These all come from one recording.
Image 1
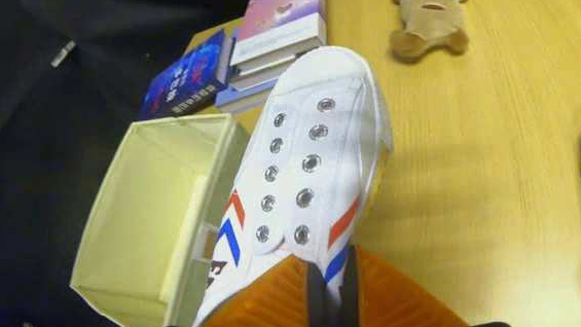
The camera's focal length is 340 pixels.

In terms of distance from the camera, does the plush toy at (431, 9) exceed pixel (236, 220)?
yes
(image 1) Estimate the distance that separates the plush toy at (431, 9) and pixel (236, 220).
~463 mm
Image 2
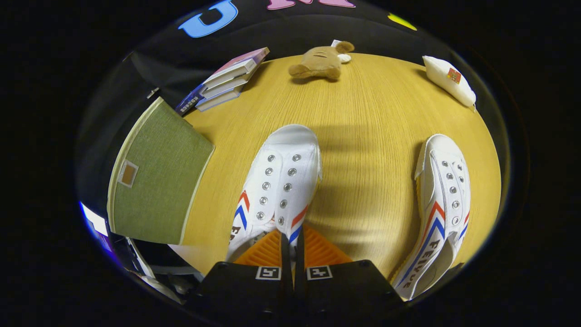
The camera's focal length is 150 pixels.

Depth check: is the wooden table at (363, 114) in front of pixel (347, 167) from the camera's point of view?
no
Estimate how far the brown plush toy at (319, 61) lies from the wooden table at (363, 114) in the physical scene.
It comes to 191 mm.
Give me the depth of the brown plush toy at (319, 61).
Around 253 mm.
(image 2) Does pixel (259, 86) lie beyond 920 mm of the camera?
no
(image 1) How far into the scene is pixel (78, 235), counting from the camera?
I'd say 923 mm.
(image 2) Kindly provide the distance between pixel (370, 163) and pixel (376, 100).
Best guess: 157 mm.
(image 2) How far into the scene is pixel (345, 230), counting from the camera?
Roughly 149 mm from the viewpoint.
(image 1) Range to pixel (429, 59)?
Close to 461 mm.
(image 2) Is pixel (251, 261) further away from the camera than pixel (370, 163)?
no
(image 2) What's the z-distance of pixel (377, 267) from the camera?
The depth is 113 mm.
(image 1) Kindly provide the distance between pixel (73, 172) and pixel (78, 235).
Straight line: 230 mm.
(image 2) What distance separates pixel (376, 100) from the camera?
221 mm or so.
